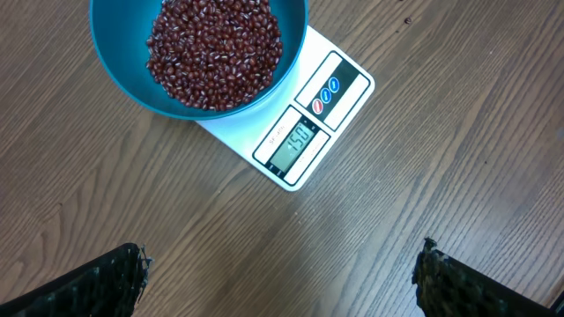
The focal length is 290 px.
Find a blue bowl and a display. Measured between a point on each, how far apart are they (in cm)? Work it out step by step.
Blue bowl: at (122, 18), depth ≈ 24.5 cm
Display: at (298, 139), depth ≈ 30.1 cm
Difference in the image plane ≈ 18.5 cm
Depth difference = 30.1 - 24.5 = 5.6 cm
Straight-line distance = sqrt(difference in the image plane^2 + depth difference^2) = sqrt(18.5^2 + 5.6^2) = 19.3 cm
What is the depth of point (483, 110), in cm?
32.1
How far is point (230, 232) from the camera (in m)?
0.313
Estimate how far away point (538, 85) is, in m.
0.323
